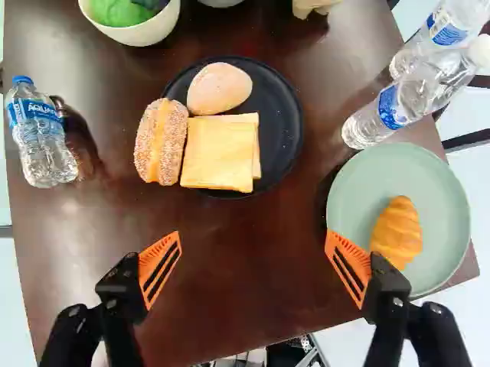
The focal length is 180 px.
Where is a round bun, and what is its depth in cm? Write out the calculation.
Pixel: (220, 87)
Edges: (187, 97), (249, 76)
Size in pixels = sqrt((249 - 187)**2 + (97 - 76)**2) = 65 px
Physical size ~ 10.7 cm
Depth = focal length * physical size / size in pixels = 180 * 10.7 / 65 = 29.6 cm
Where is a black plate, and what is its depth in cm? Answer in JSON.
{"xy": [282, 146], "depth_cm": 32.1}
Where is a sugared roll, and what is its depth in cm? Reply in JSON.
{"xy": [161, 141], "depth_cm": 25.0}
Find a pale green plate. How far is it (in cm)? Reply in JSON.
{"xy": [348, 199], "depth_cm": 31.1}
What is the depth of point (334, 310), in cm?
30.1
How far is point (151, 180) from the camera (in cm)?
25.9
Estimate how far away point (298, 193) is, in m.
0.32
